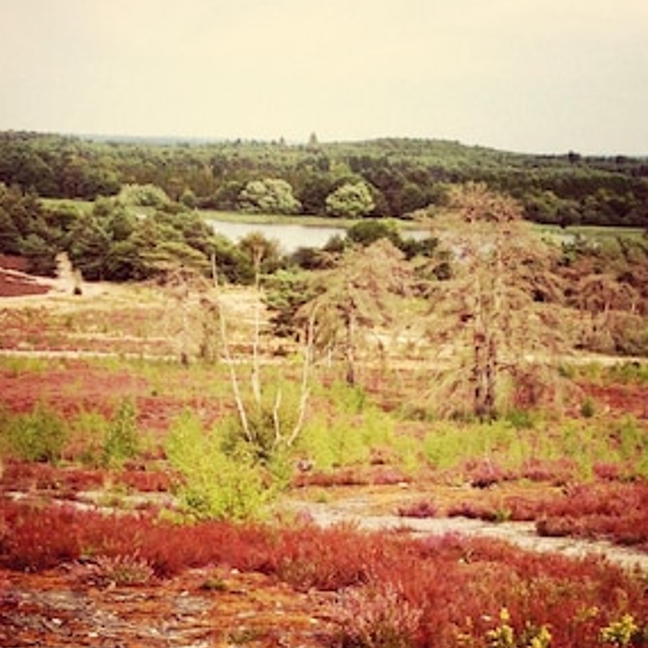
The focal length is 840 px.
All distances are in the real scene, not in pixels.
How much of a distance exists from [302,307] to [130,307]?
39956 millimetres

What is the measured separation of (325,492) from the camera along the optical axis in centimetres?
1965

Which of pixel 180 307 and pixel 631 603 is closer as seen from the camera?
pixel 631 603

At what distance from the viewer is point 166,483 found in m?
19.7

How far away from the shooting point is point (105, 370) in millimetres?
41706

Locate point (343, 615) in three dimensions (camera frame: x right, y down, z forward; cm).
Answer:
(21, 297, 843)

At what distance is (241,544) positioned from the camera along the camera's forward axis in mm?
11252

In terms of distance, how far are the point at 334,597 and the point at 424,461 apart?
46.9 ft

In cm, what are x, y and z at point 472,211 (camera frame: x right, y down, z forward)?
(515, -382, 2889)

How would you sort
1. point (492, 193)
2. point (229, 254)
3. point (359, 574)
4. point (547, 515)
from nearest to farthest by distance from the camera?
1. point (359, 574)
2. point (547, 515)
3. point (492, 193)
4. point (229, 254)

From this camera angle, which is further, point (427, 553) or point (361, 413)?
point (361, 413)

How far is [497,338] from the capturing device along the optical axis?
28.5 metres

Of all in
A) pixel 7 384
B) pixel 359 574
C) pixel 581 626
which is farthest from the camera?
pixel 7 384

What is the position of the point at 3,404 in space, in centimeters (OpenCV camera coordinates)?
(-1112, 288, 3019)

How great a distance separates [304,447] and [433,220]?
1014 cm

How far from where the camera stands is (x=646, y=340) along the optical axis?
66.1 meters

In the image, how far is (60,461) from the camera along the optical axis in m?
22.8

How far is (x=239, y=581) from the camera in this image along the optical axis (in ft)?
33.5

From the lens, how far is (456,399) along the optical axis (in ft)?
97.7

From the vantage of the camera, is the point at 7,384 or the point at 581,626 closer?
the point at 581,626

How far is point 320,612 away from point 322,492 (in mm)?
10688

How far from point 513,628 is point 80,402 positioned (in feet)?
83.7

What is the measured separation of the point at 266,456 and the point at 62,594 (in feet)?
30.2
